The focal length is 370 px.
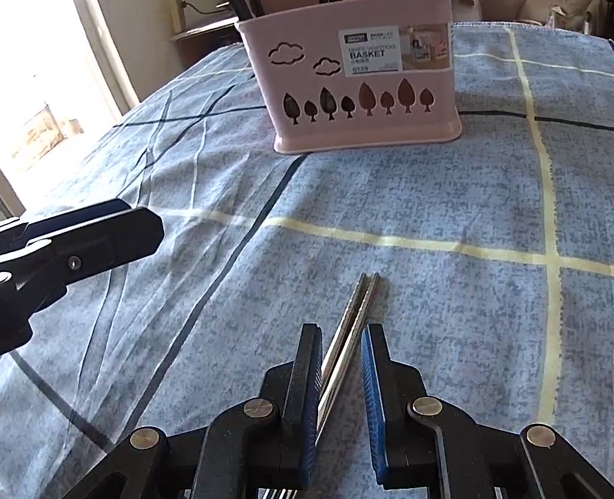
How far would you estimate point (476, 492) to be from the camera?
50mm

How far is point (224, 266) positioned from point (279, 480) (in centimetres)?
15.2

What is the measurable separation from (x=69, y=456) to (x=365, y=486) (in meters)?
0.147

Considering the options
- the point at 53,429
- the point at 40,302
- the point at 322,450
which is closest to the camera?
the point at 40,302

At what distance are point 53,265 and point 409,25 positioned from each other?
22.0cm

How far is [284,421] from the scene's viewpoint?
0.076 meters

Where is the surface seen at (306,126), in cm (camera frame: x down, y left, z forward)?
(-9.0, 0.1, 26.2)

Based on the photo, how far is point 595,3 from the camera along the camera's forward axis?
0.828 metres

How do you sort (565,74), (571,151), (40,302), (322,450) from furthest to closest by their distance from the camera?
1. (565,74)
2. (571,151)
3. (322,450)
4. (40,302)

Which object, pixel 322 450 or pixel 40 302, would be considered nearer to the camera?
pixel 40 302

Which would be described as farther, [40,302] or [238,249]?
[238,249]

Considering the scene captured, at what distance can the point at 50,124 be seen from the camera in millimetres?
3057

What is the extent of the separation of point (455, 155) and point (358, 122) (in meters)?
0.074

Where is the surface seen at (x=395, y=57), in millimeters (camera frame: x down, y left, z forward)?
(-122, -55, 208)

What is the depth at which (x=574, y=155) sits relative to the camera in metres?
0.192

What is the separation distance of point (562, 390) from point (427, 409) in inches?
3.09

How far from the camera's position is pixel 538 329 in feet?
0.418

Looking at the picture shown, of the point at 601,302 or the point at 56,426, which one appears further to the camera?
the point at 56,426

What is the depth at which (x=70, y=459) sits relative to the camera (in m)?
0.136

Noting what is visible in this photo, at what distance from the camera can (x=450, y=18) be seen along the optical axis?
0.600 ft

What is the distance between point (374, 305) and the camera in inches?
6.35

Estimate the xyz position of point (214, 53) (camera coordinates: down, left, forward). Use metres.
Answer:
(-0.370, 0.183, 0.618)

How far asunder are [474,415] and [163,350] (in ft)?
0.479
